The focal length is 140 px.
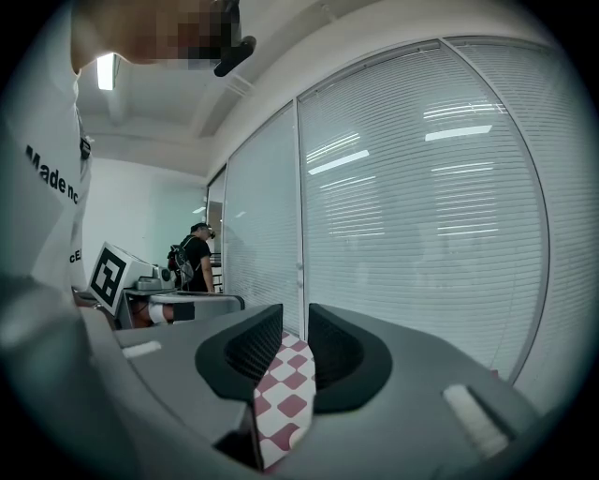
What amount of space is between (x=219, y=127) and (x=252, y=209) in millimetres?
2325

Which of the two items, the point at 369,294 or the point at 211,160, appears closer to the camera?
the point at 369,294

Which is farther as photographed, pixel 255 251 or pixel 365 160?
pixel 255 251

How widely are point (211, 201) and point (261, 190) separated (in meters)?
1.57

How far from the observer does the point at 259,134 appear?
108.9cm

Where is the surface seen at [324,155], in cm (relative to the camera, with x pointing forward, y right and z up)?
(67.4, 13.6, 42.6)

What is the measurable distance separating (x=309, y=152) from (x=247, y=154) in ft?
2.54

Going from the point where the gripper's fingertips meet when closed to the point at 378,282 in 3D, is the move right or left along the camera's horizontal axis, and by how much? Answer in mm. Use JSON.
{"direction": "right", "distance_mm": 317}

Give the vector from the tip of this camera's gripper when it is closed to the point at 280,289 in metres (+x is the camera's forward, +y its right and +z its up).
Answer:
(0.715, -0.101, -0.262)

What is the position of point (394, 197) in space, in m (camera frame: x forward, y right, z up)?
(0.465, 0.362, 0.149)

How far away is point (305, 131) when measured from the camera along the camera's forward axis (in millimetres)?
757

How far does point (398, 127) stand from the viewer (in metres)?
0.43

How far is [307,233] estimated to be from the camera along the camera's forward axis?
2.373ft

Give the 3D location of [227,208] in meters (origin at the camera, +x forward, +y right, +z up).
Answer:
(1.382, -0.736, 0.297)

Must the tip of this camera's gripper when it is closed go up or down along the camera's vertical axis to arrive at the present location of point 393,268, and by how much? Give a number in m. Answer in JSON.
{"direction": "down", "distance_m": 0.063}

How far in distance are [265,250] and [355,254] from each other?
0.59 meters

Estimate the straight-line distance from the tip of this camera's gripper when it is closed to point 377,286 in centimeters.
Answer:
51.7

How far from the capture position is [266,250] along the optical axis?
0.92 meters

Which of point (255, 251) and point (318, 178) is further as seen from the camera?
point (255, 251)

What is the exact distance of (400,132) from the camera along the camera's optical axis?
0.43m

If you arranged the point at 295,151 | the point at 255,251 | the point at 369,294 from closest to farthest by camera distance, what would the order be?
the point at 369,294
the point at 295,151
the point at 255,251

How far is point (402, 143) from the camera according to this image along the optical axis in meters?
0.43

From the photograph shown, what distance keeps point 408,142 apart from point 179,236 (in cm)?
264.0

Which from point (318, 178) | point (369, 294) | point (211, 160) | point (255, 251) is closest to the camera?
point (369, 294)

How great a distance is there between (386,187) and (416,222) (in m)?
0.18

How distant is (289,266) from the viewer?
0.78 meters

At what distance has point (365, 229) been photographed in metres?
0.54
